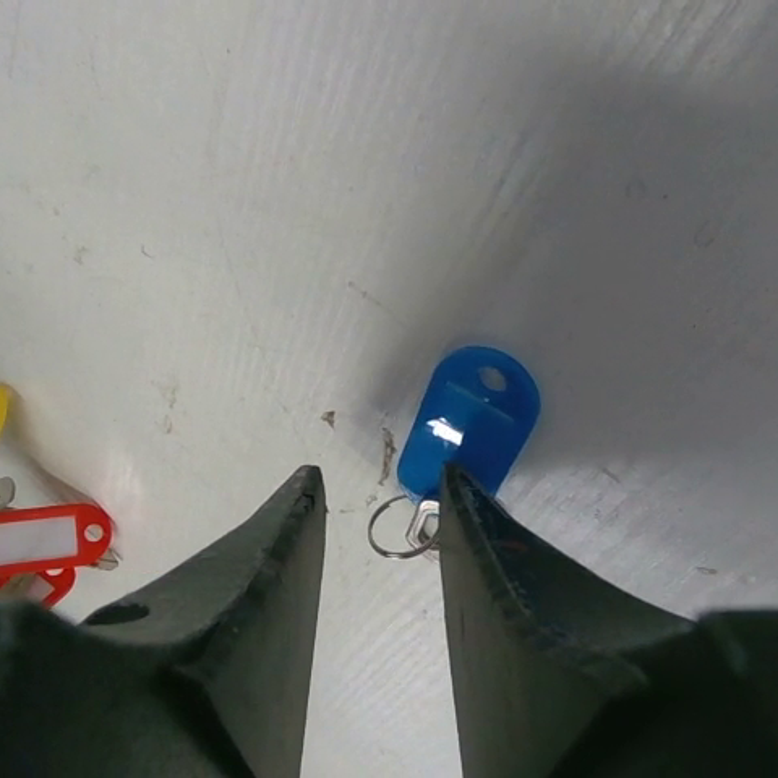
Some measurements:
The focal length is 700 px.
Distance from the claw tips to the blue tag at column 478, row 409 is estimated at 0.03 metres.
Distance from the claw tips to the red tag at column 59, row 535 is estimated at 0.15 metres.
